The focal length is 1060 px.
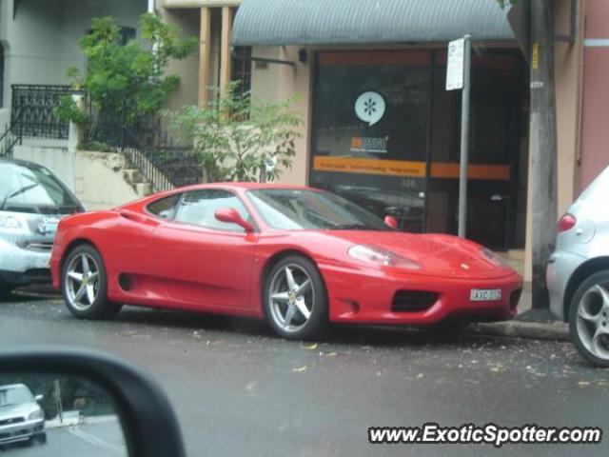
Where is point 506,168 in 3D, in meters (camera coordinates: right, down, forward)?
(2.77, -0.83, 14.53)

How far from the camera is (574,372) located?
7734 mm

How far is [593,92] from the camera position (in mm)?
12617

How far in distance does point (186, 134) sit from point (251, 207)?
5002 millimetres

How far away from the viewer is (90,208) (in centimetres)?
1769

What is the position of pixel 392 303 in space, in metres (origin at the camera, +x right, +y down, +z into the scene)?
(0.70, 0.60, 8.48)

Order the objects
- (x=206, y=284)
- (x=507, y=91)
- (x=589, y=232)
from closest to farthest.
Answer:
(x=589, y=232)
(x=206, y=284)
(x=507, y=91)

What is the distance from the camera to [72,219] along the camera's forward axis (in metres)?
10.7

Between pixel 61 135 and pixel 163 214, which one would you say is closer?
pixel 163 214

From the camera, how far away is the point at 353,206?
10.3 metres

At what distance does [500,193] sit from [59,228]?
6.38 metres

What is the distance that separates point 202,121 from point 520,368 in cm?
697

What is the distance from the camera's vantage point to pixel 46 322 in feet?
33.7

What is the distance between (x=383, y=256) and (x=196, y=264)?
189 centimetres

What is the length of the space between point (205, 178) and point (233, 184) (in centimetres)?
638

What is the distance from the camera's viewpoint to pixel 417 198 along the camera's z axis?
570 inches

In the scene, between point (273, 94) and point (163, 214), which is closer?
point (163, 214)

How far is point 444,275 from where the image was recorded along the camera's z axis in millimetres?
8523

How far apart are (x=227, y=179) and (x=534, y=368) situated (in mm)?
6844

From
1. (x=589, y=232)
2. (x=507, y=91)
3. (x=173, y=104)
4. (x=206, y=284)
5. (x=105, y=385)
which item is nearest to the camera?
(x=105, y=385)

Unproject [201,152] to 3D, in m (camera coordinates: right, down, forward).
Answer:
(-1.34, -0.98, 13.80)

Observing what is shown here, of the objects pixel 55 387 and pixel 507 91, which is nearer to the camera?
pixel 55 387

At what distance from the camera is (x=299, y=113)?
14906 mm
